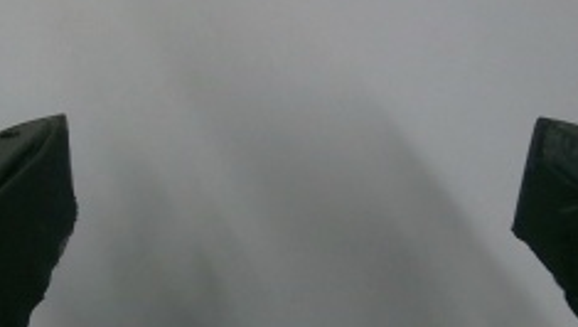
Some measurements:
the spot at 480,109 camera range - 19.7 cm
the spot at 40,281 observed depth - 8.0 cm
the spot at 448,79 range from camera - 19.9 cm
